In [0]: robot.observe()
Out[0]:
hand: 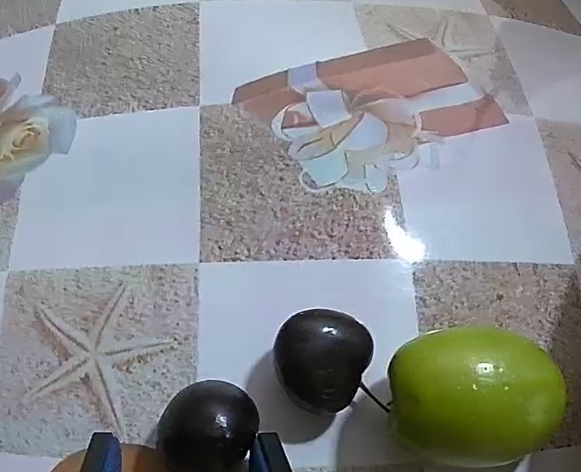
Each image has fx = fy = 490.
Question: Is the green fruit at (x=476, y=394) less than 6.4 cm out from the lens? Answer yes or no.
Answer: No.

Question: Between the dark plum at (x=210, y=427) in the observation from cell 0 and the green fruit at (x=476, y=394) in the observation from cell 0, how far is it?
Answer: The actual distance between the green fruit at (x=476, y=394) in the observation from cell 0 and the dark plum at (x=210, y=427) in the observation from cell 0 is close to 6.4 cm.

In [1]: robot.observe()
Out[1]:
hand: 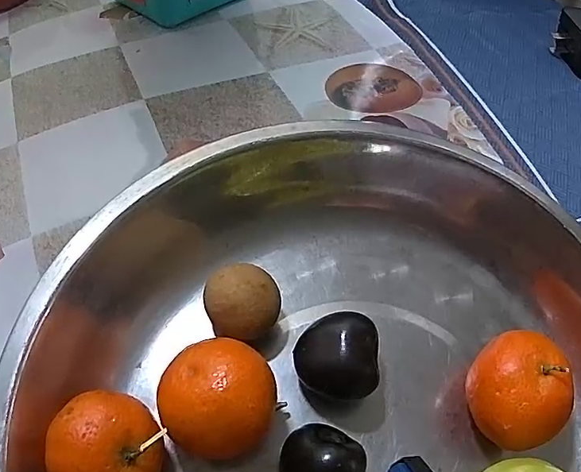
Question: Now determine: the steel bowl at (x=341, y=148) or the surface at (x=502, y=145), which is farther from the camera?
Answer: As for the steel bowl at (x=341, y=148) and the surface at (x=502, y=145), the farther away is the surface at (x=502, y=145).

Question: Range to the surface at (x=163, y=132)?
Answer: Relative to the camera, the surface at (x=163, y=132) sits at a depth of 21.9 cm.

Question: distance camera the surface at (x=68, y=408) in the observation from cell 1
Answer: The camera is separated from the surface at (x=68, y=408) in the observation from cell 1 by 12.3 cm.

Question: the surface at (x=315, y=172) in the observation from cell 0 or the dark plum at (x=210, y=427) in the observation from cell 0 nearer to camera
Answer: The surface at (x=315, y=172) in the observation from cell 0 and the dark plum at (x=210, y=427) in the observation from cell 0 differ in depth, and the closer of them is the dark plum at (x=210, y=427) in the observation from cell 0.

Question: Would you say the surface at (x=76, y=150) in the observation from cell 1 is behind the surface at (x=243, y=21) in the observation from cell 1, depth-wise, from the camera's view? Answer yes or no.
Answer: No.

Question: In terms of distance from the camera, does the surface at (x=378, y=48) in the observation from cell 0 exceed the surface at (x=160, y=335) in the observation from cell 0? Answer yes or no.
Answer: Yes.

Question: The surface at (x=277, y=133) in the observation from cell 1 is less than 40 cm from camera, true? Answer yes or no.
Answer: Yes.

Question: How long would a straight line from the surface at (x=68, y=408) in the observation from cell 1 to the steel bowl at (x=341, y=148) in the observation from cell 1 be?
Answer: The real-world distance between the surface at (x=68, y=408) in the observation from cell 1 and the steel bowl at (x=341, y=148) in the observation from cell 1 is approximately 13.3 cm.

